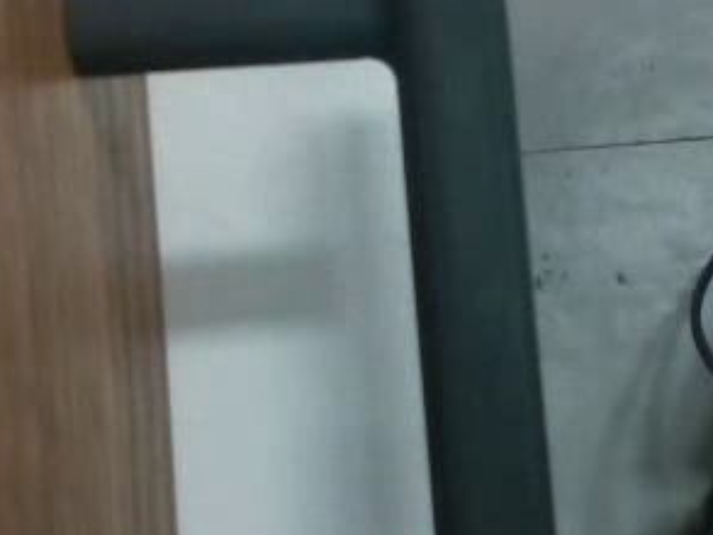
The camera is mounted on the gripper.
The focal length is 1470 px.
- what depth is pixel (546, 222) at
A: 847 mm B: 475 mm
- A
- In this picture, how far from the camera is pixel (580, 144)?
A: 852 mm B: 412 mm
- A
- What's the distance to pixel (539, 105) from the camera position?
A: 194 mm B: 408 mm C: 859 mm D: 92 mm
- C
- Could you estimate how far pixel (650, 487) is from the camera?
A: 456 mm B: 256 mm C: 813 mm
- C
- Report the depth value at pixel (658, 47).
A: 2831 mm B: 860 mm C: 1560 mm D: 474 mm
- B
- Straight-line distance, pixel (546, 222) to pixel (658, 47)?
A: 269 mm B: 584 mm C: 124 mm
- C
